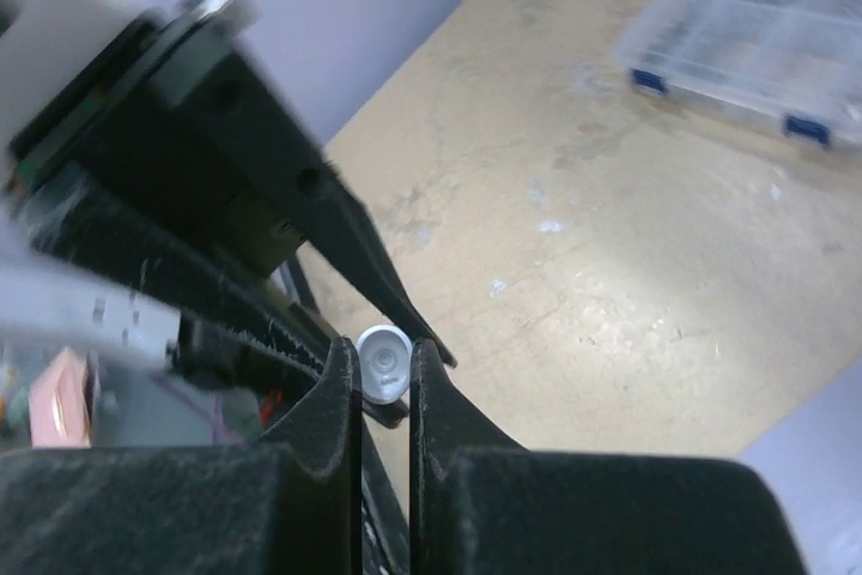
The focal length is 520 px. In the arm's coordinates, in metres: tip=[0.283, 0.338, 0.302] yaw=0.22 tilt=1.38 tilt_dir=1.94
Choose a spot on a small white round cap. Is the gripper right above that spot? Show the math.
Small white round cap: pixel (382, 344)
Going straight down, the gripper lands at: (643, 502)
Error right in the image ≈ 0.007 m, after correcting for the viewing angle (in raw pixels, the point is left of the landing spot)
Error up in the image ≈ 0.008 m
Image right, in the arm's axes = (cos(yaw), sin(yaw)) = (cos(0.22), sin(0.22)) = (0.976, 0.218)
Image up, in the arm's axes = (-sin(yaw), cos(yaw)) = (-0.218, 0.976)
Move = error right × image right + error up × image up = 0.007 × (0.976, 0.218) + 0.008 × (-0.218, 0.976) = (0.005, 0.009) m
New position = tip + move = (0.283, 0.338) + (0.005, 0.009) = (0.288, 0.347) m
Length of the move = √(0.005² + 0.009²) = 0.010 m
Lined up (within 0.02 m)? 0.010 < 0.02, so yes
